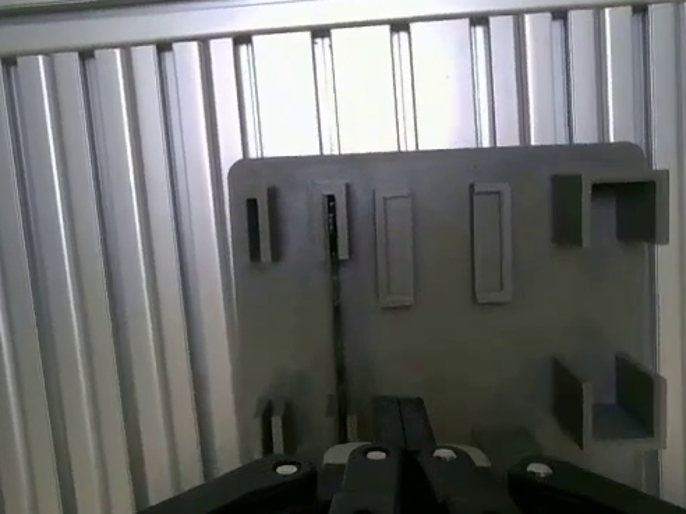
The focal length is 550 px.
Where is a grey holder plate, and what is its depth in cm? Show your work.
Location: (498, 304)
Endpoints: (237, 313), (651, 313)
Size in pixels = 651 - 237 = 414 px
Real size: about 21.5 cm
Depth = focal length * real size / size in pixels = 550 * 21.5 / 414 = 28.6 cm
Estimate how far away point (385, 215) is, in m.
0.266
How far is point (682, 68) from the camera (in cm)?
27.5
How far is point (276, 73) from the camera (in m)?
0.276
